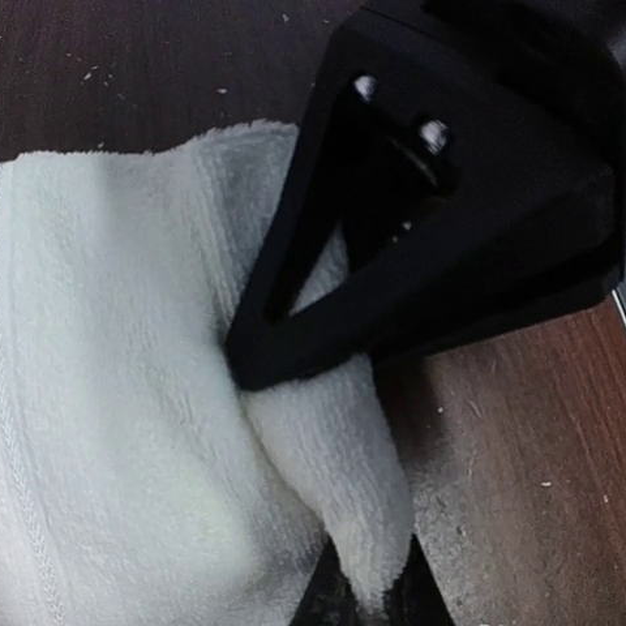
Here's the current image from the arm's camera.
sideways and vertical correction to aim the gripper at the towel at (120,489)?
Left 49 millimeters; up 28 millimeters
